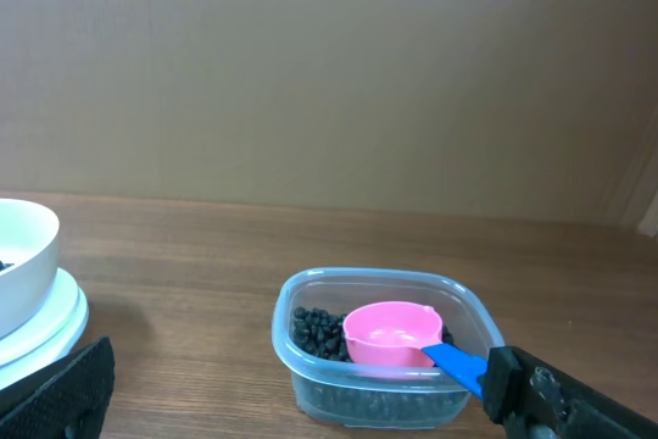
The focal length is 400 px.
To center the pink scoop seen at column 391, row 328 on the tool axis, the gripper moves 0.070 m to the right and 0.148 m down.
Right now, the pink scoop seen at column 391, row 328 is 0.250 m from the gripper tips.
